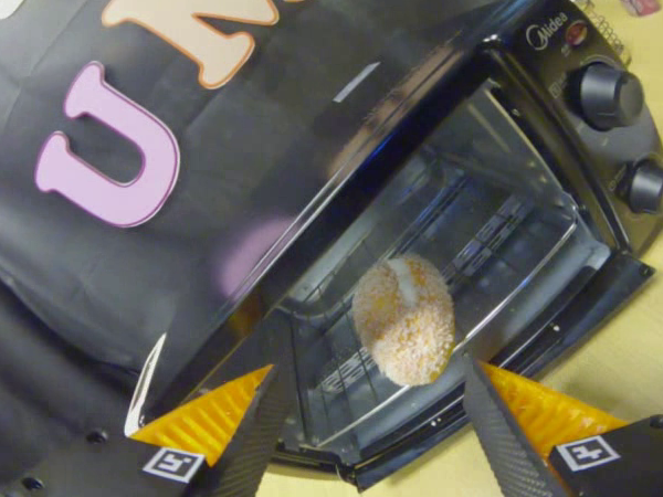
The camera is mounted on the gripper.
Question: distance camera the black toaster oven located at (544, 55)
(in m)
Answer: 0.102 m

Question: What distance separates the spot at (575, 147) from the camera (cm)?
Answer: 12.5 cm

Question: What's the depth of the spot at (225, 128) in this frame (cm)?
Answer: 56.8 cm

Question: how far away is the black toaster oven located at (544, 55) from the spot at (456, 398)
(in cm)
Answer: 21.3 cm

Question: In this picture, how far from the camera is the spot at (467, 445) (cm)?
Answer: 20.1 cm

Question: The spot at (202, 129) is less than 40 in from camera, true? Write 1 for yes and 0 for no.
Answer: 1

